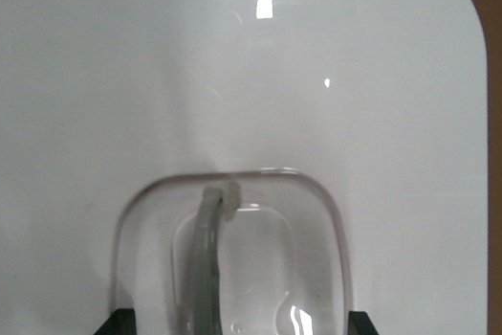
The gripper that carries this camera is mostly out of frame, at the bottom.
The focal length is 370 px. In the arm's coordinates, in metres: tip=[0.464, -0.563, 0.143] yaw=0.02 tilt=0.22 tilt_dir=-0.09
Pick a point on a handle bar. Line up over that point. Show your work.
Handle bar: pixel (207, 285)
Going straight down, the gripper lands at: (240, 332)
Error right in the picture: about -0.014 m
Error up in the picture: about 0.025 m
Picture right, in the arm's axes = (cos(yaw), sin(yaw)) = (cos(0.02), sin(0.02)) = (1.000, 0.020)
Picture up, in the arm's axes = (-sin(yaw), cos(yaw)) = (-0.020, 1.000)
Move = error right * picture right + error up * picture up = -0.014 * (1.000, 0.020) + 0.025 * (-0.020, 1.000) = (-0.015, 0.025) m
New position = tip + move = (0.464, -0.563) + (-0.015, 0.025) = (0.449, -0.538) m
Length of the move = sqrt((-0.015)^2 + 0.025^2) = 0.029 m
Lined up before moving (within 0.02 m)? 0.029 >= 0.02, so no
